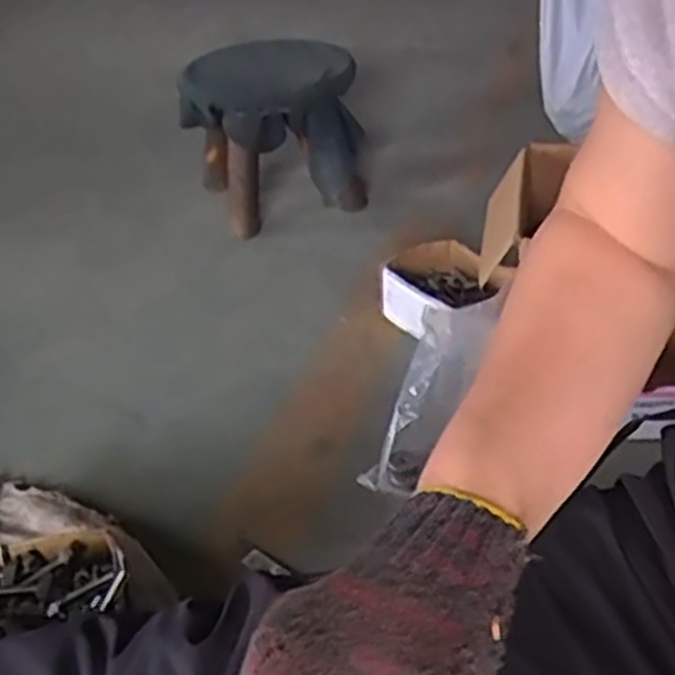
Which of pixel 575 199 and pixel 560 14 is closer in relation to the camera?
pixel 575 199

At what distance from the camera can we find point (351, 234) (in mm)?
1331

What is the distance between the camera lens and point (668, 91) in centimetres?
28.7

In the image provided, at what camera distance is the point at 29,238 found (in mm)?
1385

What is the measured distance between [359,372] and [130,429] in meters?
0.282

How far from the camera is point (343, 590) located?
0.257 meters

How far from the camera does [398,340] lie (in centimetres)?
105.8

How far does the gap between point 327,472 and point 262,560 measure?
0.143 m

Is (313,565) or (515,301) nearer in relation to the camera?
(515,301)

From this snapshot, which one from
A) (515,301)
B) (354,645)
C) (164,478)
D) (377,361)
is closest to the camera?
(354,645)

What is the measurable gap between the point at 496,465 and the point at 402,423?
0.551 m

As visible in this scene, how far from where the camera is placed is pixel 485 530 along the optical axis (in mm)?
269

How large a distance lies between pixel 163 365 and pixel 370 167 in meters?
0.593

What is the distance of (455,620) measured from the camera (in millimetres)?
246

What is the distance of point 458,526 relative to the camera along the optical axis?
268mm

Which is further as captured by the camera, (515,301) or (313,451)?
(313,451)

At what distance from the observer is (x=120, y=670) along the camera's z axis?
49.6cm

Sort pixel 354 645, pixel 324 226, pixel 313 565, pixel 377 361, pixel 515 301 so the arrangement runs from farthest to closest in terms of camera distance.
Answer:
pixel 324 226 > pixel 377 361 > pixel 313 565 > pixel 515 301 > pixel 354 645

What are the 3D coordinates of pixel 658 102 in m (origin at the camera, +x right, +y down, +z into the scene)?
(0.115, -0.084, 0.292)

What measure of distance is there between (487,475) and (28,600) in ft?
1.766

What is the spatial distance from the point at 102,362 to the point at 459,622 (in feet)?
2.896

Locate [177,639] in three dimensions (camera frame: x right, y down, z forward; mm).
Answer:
(-93, 175, 479)

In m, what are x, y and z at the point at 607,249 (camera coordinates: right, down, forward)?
(0.117, -0.038, 0.354)
